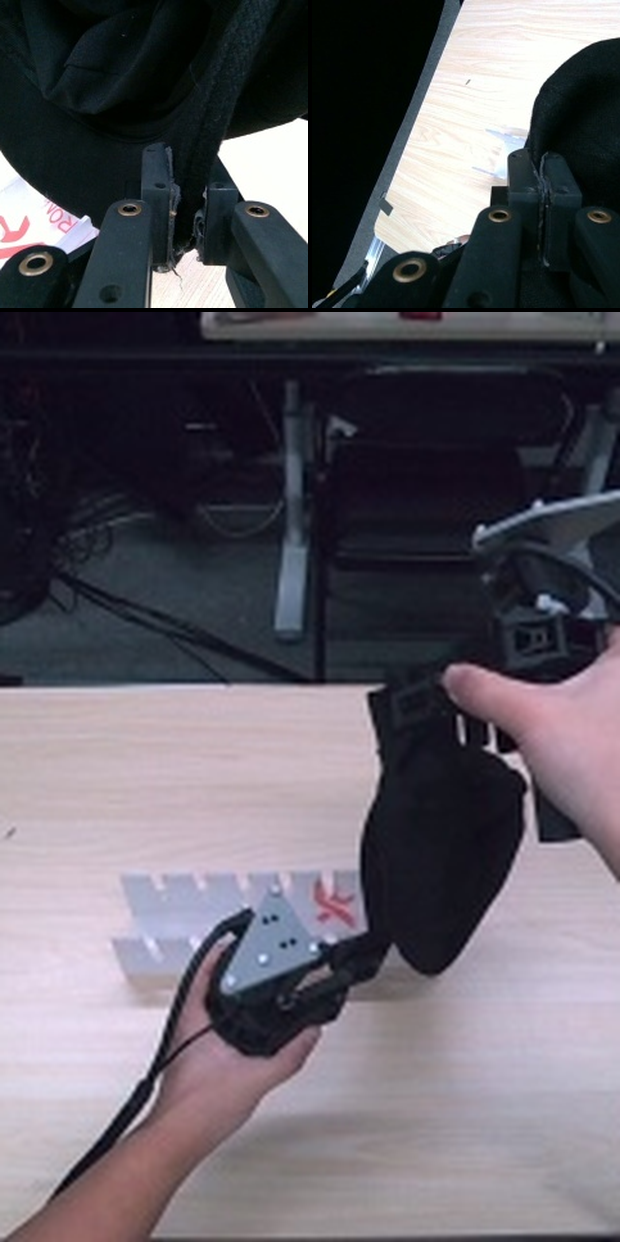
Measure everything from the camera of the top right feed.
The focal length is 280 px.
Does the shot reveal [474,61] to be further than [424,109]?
No

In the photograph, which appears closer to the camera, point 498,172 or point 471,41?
point 498,172

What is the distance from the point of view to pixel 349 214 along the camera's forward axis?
1370 millimetres

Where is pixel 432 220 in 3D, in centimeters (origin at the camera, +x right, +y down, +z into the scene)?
(-6.4, 12.9, 56.0)

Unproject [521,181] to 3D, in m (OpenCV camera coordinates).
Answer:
(0.018, 0.009, 0.089)

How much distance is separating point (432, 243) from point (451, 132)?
21.9 centimetres

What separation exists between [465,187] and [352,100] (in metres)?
0.871

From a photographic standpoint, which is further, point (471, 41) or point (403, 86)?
point (403, 86)

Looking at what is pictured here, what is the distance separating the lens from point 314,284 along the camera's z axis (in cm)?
133.8

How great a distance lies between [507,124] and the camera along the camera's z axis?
503mm

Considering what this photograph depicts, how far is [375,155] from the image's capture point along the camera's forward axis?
1.387m

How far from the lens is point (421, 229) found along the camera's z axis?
571 mm

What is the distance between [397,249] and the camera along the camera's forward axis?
1.960ft

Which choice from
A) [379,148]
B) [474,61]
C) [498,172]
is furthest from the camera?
[379,148]

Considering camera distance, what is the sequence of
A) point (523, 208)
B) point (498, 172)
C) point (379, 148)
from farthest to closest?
point (379, 148) > point (498, 172) > point (523, 208)

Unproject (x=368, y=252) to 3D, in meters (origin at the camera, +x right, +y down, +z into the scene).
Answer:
(-0.506, 0.523, 1.575)

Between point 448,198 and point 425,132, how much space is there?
6.45 inches

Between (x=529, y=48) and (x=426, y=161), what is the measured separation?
30.8cm

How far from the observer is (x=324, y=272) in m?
1.357

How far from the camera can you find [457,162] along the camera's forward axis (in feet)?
1.818

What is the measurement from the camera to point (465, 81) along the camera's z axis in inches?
23.34

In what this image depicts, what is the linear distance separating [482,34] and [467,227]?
40.1cm

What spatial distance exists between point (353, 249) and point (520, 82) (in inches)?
55.89
